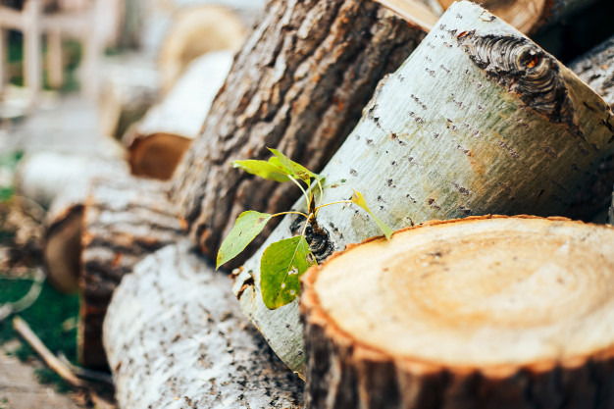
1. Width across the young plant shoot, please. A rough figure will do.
5 inches
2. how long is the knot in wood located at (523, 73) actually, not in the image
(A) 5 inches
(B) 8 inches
A
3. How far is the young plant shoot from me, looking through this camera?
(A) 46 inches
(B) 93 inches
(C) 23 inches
C
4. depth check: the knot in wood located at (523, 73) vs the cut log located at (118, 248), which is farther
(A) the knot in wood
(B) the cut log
B
